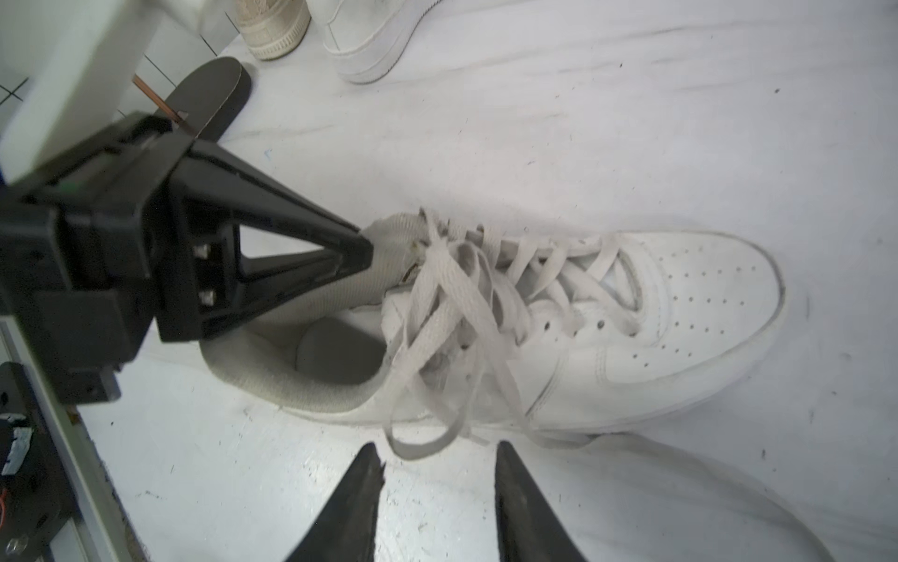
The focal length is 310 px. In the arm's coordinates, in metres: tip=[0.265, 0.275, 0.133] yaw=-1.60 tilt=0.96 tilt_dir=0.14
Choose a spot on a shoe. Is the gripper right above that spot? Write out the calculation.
Shoe: pixel (559, 338)
Spot straight below the gripper: (484, 456)
Offset right in the picture ≈ 0.048 m
Offset up in the picture ≈ 0.049 m
Picture right, in the arm's axes = (cos(yaw), sin(yaw)) = (cos(-1.60), sin(-1.60)) = (-0.029, -1.000)
Picture up, in the arm's axes = (-sin(yaw), cos(yaw)) = (1.000, -0.029)
Move = offset right × picture right + offset up × picture up = 0.048 × (-0.029, -1.000) + 0.049 × (1.000, -0.029) = (0.048, -0.049) m
New position = tip + move = (0.265, 0.275) + (0.048, -0.049) = (0.313, 0.226) m
Length of the move = √(0.048² + (-0.049)²) = 0.069 m
Lined up (within 0.02 m)? 0.069 ≥ 0.02, so no
